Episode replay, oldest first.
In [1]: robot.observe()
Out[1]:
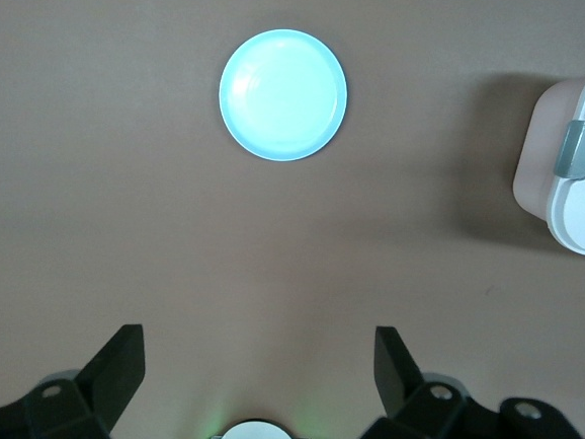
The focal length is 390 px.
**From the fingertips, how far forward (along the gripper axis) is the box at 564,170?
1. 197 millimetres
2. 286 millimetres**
2

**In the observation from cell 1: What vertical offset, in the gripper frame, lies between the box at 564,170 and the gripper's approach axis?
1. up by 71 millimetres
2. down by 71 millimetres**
1

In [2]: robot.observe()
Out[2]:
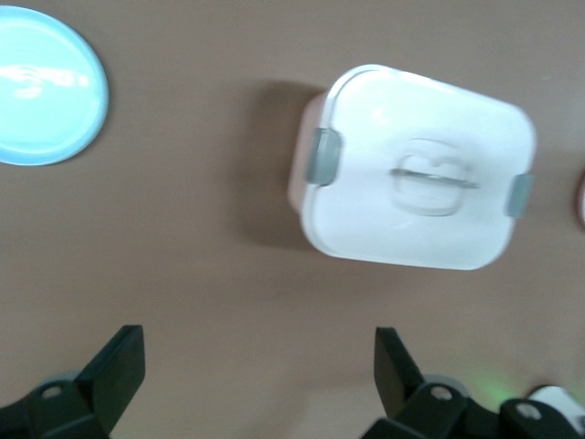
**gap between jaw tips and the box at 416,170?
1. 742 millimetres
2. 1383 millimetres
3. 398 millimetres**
3

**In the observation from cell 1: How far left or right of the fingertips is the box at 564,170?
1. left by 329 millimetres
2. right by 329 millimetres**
2

